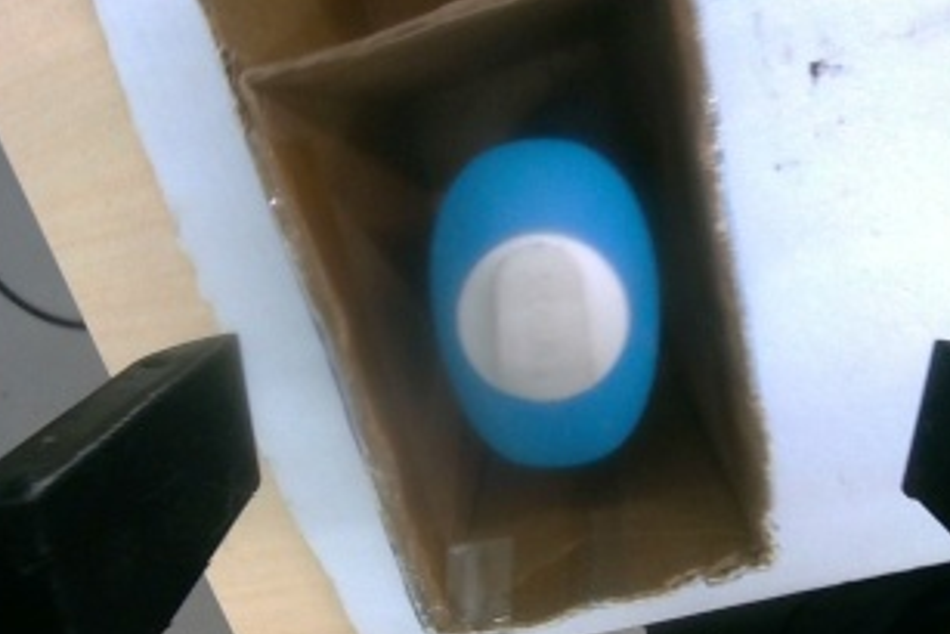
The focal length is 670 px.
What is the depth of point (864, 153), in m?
0.294
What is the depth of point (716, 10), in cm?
28.4
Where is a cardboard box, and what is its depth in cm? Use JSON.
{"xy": [645, 514], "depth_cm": 20.8}
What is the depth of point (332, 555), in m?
0.368
